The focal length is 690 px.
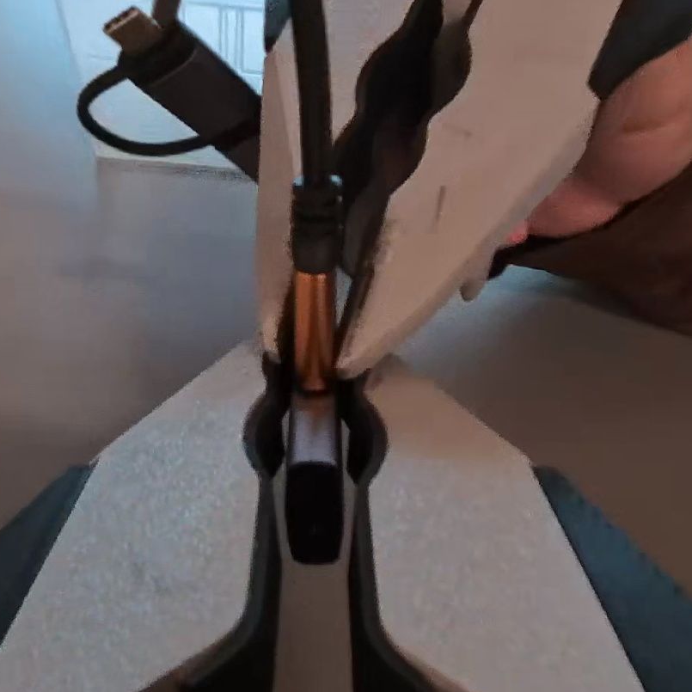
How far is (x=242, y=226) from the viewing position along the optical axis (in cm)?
31.4

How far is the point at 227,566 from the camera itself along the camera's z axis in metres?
0.078

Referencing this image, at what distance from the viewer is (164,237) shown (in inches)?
11.84

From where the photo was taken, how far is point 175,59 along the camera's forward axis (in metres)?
0.133

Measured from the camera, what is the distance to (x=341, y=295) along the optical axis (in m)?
0.273

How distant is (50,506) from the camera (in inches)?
3.36

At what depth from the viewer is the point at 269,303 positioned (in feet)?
0.386

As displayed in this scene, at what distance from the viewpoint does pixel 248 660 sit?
0.069 metres
